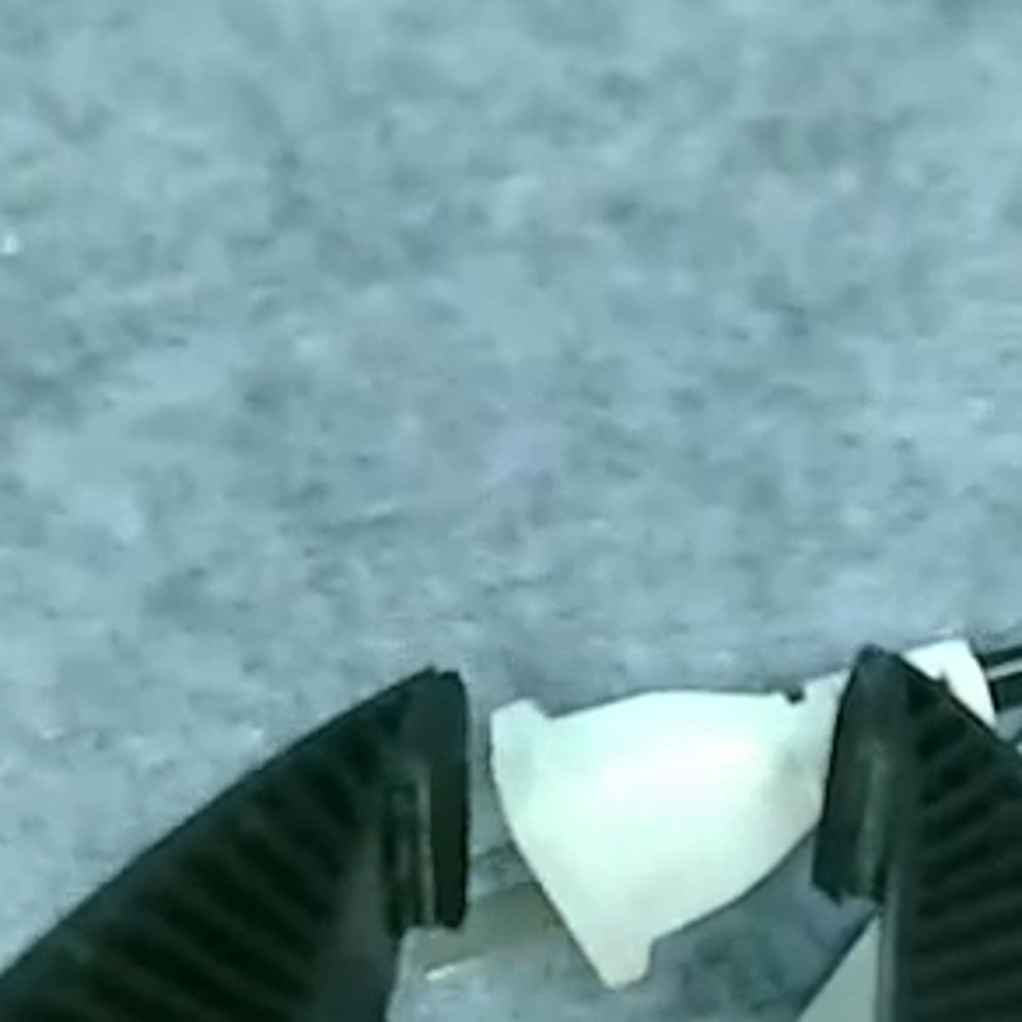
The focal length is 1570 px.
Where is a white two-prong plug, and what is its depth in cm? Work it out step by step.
Pixel: (631, 852)
Edge pixels: (664, 695), (684, 925)
Apparent span = √((684 - 664)² + (925 - 695)²) = 231 px
Real span ≈ 2.2 cm
Depth = focal length × real span / apparent span = 1570 × 2.2 / 231 = 15.0 cm
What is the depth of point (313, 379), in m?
0.139
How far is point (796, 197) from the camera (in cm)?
13.0
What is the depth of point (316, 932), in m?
0.102
